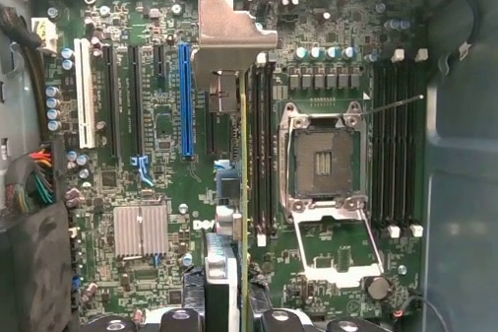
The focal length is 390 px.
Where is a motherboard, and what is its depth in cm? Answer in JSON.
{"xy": [154, 147], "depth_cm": 32.6}
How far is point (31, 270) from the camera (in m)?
0.237
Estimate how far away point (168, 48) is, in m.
0.318
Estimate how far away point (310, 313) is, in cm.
34.7
